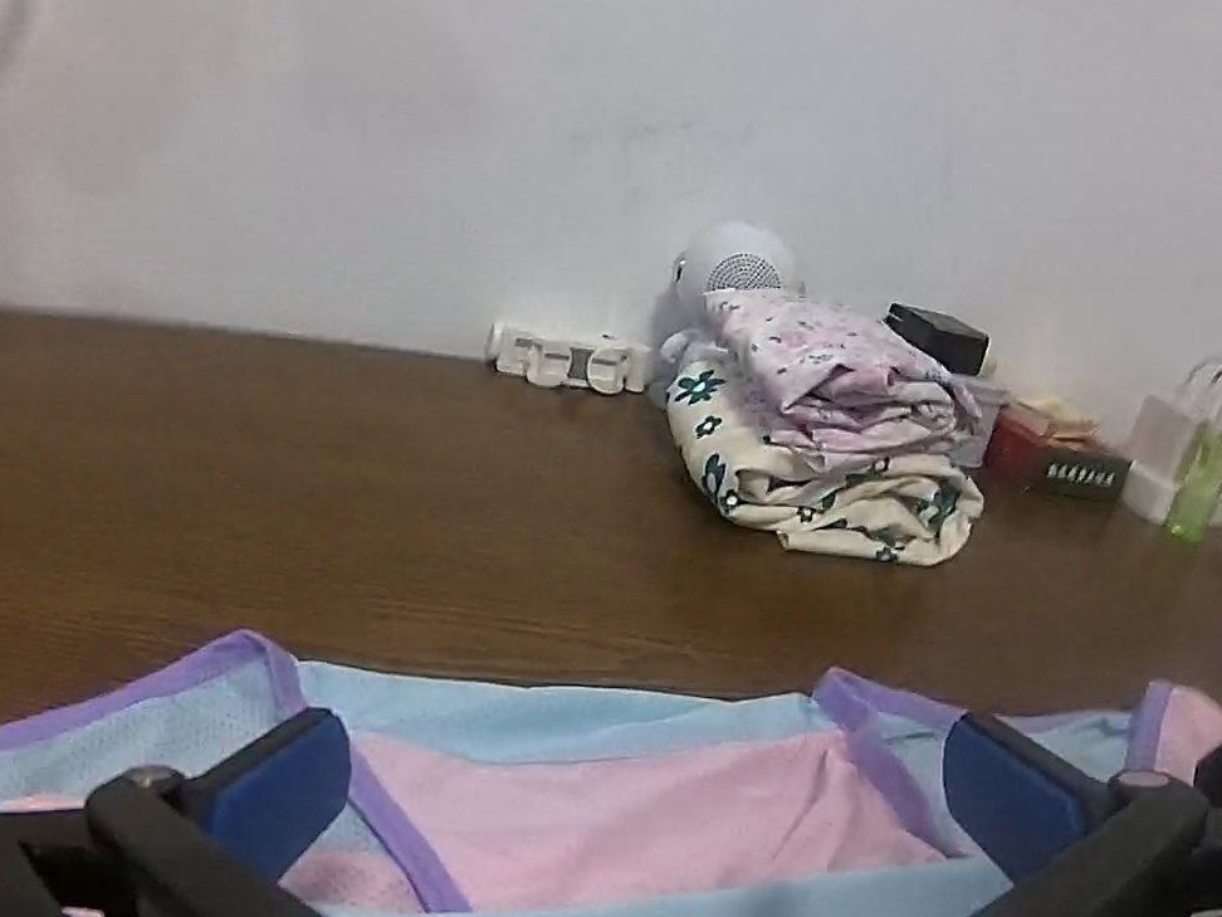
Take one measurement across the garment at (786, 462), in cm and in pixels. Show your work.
Physical size ≈ 17.8 cm
Edge pixels: (667, 404), (959, 548)
Apparent size = √((959 − 667)² + (548 − 404)²) = 326 px
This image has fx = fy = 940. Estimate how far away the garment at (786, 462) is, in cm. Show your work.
Distance = focal length × physical size ÷ apparent size = 940 × 17.8 ÷ 326 = 51.3 cm
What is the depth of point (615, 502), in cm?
46.5
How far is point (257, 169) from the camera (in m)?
0.562
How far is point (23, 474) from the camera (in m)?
0.349
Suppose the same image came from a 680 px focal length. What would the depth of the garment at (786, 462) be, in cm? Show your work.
Distance = focal length × physical size ÷ apparent size = 680 × 17.8 ÷ 326 = 37.1 cm
